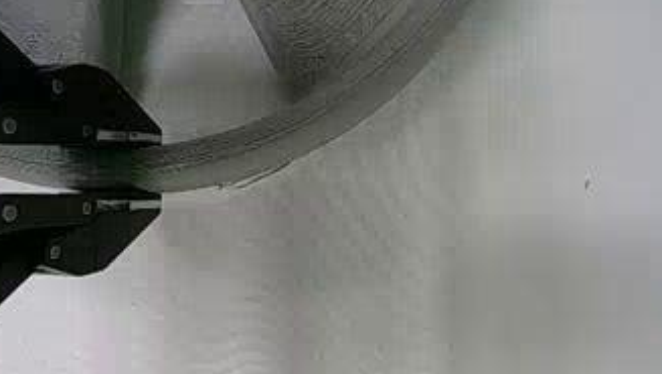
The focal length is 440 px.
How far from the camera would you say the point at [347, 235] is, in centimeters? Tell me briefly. Depth: 18.4 centimeters.
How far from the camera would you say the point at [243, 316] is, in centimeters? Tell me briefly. Depth: 18.3 centimeters.
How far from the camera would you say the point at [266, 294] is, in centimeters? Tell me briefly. Depth: 18.3 centimeters.
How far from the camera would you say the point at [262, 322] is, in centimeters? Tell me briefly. Depth: 18.3 centimeters.
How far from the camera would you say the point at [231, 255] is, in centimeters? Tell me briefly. Depth: 18.4 centimeters.
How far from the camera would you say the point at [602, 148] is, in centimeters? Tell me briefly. Depth: 18.4 centimeters.
